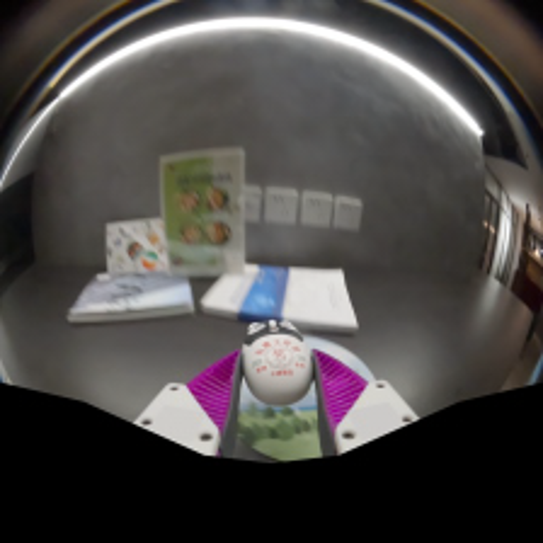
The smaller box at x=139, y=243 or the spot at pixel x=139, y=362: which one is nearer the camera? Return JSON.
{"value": "spot at pixel x=139, y=362"}

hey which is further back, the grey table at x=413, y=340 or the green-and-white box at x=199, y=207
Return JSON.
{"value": "green-and-white box"}

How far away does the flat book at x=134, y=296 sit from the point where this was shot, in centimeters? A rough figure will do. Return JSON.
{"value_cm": 40}

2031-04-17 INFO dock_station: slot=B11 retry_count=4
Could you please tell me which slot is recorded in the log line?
The recorded slot is B11.

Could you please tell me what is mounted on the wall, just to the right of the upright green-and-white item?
A row of white wall sockets

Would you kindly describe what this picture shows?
A gripper with purple fingers holds a rounded white object with red markings above a dark grey table, with books or booklets and an upright green-and-white item near a grey wall.

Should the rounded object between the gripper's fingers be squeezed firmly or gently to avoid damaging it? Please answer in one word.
Gently

